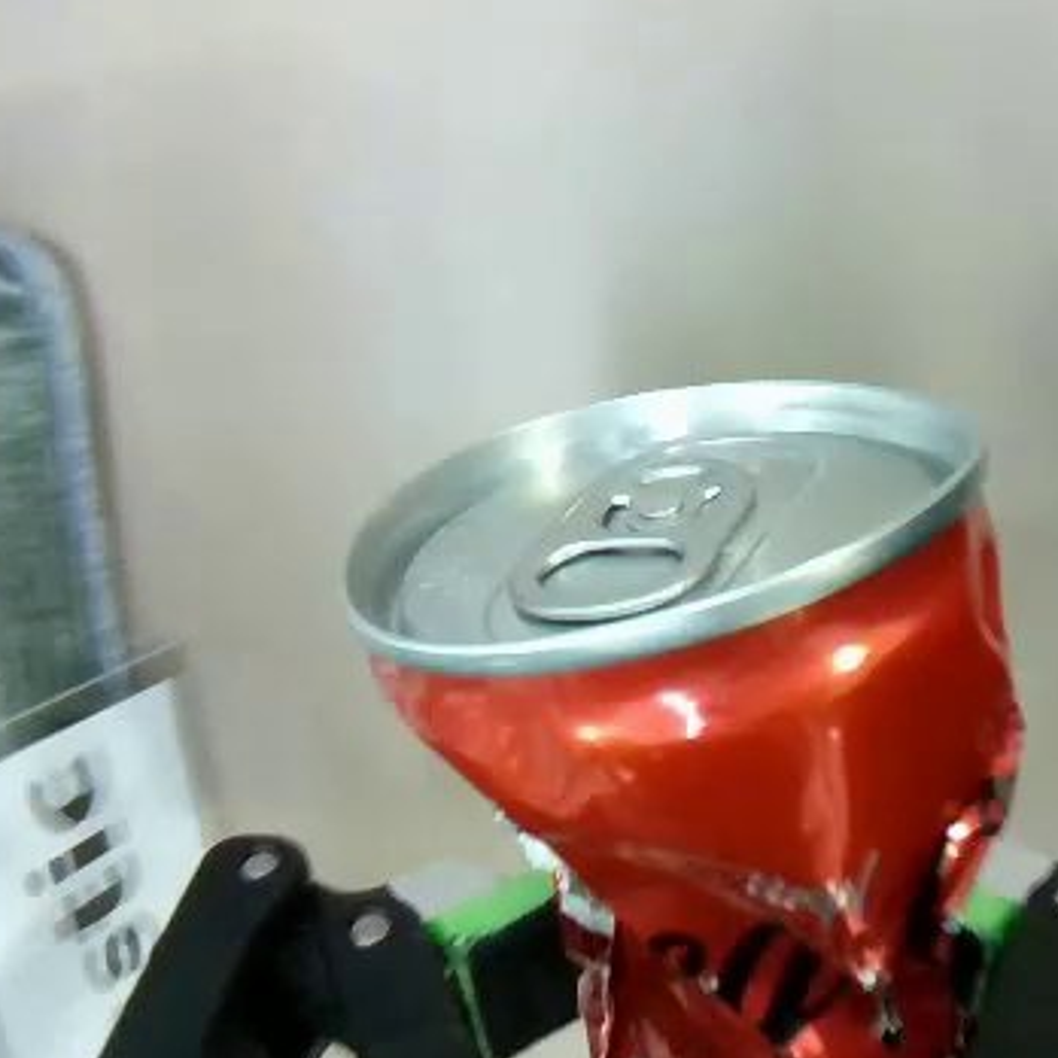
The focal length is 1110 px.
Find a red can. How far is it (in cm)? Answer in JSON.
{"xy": [691, 618], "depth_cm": 9.6}
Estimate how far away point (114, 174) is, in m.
0.191
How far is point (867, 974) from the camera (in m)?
0.097
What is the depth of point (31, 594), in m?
0.184
